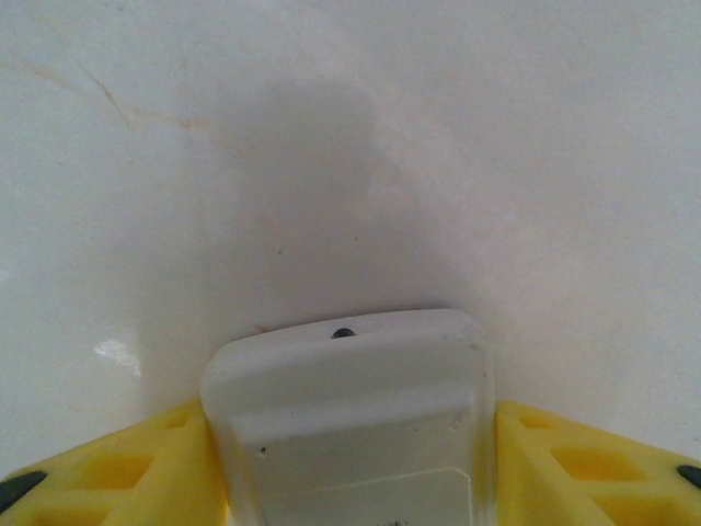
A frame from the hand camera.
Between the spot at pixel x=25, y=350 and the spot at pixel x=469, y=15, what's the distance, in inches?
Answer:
4.2 in
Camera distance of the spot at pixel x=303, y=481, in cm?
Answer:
7.9 cm
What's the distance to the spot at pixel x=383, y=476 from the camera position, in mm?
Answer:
80 mm
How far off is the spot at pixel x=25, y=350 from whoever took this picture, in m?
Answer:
0.085 m
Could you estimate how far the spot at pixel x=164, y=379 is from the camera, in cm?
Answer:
9.0 cm
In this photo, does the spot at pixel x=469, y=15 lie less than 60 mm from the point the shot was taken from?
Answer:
no
